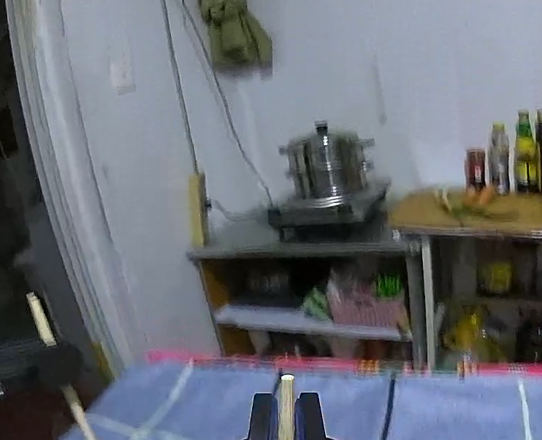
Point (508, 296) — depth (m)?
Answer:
Approx. 1.310 m.
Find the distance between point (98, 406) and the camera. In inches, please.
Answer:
Approx. 24.0 in.
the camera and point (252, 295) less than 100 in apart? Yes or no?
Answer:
Yes.
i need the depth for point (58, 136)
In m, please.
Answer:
Approx. 1.138 m.
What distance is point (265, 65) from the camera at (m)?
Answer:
Approx. 1.674 m.
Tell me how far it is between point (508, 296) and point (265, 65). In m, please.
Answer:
Approx. 1.207 m.
